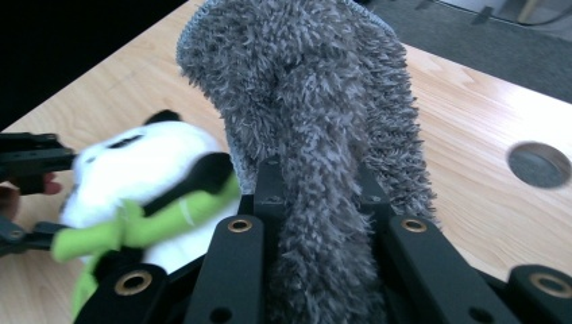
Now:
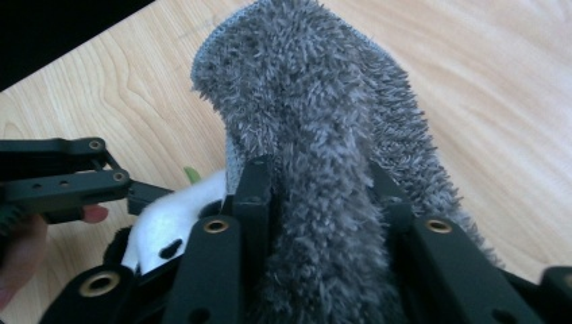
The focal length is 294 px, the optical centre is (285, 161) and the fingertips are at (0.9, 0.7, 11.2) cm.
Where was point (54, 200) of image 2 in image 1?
[27, 165]
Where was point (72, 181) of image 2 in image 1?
[38, 153]
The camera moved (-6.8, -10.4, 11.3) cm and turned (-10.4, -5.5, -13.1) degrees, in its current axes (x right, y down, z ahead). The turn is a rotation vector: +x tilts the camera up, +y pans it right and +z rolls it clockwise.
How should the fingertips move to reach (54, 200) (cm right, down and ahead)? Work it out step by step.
In image 1: (27, 165)
Lens distortion: small
Without the rotation = (27, 165) rotated by (10.4, 5.5, 13.1) degrees = (77, 60)
Shift in y = 60 - 200 = -140 px
Pixels from centre = 60 - 161 = -101 px
Depth = (focal length * move down - pixels from centre * move ahead) / shift = (294 * (-10.4) - (-101) * 11.3) / (-140) = (-3057.6 - (-1141.3)) / (-140) = -1916.3 / (-140) = 13.7 cm
Right of the camera = (x - centre x) * depth / focal length = (54 - 285) * 13.7 / 294 = -10.8 cm
Down from the camera = (y - centre y) * depth / focal length = (200 - 161) * 13.7 / 294 = 1.8 cm
Offset = (right, down, depth) - fingertips = (-10.8, 1.8, 13.7) - (0.9, 0.7, 11.2) = (-11.7, 1.1, 2.5) cm
Between the fingers? no
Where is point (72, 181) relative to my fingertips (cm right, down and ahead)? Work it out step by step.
In image 1: (38, 153)
Lens distortion: small
Without the rotation = (38, 153) rotated by (10.4, 5.5, 13.1) degrees = (88, 50)
Shift in y = 50 - 181 = -131 px
Pixels from centre = 50 - 161 = -111 px
Depth = (focal length * move down - pixels from centre * move ahead) / shift = (294 * (-10.4) - (-111) * 11.3) / (-131) = (-3057.6 - (-1254.3)) / (-131) = -1803.3 / (-131) = 13.8 cm
Right of the camera = (x - centre x) * depth / focal length = (72 - 285) * 13.8 / 294 = -10.0 cm
Down from the camera = (y - centre y) * depth / focal length = (181 - 161) * 13.8 / 294 = 0.9 cm
Offset = (right, down, depth) - fingertips = (-10.0, 0.9, 13.8) - (0.9, 0.7, 11.2) = (-10.9, 0.2, 2.6) cm
Between the fingers? no
